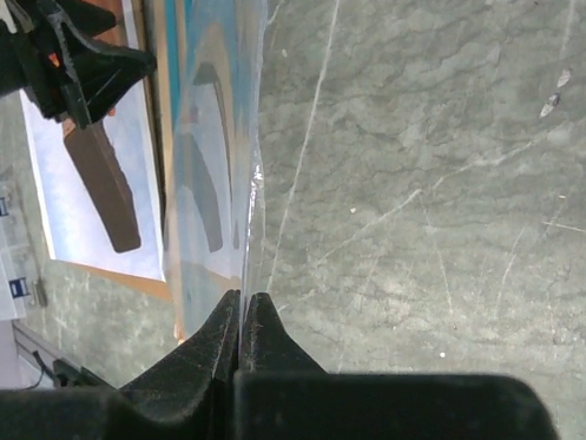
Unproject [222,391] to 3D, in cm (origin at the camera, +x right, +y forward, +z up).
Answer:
(-1.1, 7.8, -2.6)

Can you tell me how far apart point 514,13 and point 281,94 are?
5.82 inches

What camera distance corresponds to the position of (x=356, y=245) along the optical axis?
313mm

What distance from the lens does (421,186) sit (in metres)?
0.28

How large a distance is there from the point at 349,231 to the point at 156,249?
226 millimetres

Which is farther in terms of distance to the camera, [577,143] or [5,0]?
[5,0]

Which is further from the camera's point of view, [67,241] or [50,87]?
[67,241]

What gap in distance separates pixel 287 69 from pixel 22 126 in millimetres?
491

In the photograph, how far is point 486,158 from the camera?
0.817ft

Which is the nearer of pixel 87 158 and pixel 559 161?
pixel 559 161

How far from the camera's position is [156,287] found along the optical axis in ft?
1.60

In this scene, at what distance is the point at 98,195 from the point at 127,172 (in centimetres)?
7.4

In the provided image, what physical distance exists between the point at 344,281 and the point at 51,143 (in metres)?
0.44

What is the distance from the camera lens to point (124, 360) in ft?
1.89

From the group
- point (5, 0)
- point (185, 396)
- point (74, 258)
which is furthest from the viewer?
point (74, 258)

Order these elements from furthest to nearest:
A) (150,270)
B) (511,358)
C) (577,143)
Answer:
(150,270) > (511,358) > (577,143)

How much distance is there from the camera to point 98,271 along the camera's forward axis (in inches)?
22.77

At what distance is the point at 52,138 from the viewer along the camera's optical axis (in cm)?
59.3

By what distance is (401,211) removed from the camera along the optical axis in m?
0.29

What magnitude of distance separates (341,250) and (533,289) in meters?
0.11

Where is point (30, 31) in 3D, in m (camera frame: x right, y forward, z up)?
(-0.172, 0.328, 0.123)

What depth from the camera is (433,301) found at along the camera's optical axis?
283 millimetres

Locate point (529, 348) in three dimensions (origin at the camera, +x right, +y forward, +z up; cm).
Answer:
(11.4, 25.0, -6.2)
